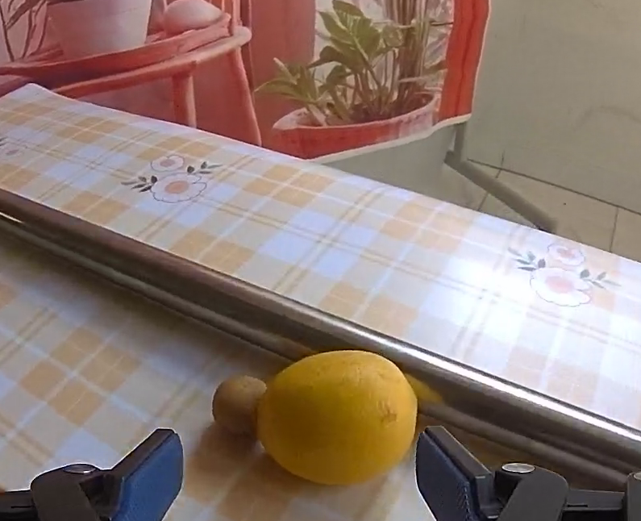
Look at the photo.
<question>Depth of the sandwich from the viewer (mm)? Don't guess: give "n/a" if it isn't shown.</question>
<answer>n/a</answer>
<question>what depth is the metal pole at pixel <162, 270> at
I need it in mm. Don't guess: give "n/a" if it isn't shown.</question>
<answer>approx. 314 millimetres</answer>
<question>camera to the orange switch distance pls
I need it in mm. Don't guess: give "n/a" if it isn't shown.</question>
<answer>n/a</answer>
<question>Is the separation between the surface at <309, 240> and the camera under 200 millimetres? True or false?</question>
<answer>false</answer>
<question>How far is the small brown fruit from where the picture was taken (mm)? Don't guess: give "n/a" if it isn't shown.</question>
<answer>approx. 250 millimetres</answer>
